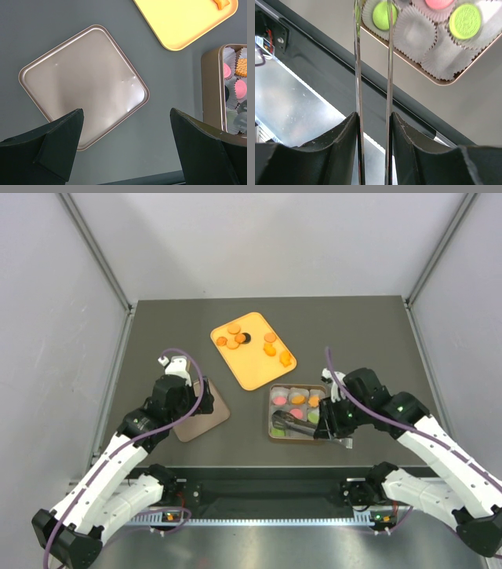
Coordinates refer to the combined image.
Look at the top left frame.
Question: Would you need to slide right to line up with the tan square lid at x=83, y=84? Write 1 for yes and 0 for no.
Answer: 0

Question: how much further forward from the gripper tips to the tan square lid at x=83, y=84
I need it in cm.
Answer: Approximately 11.8 centimeters.

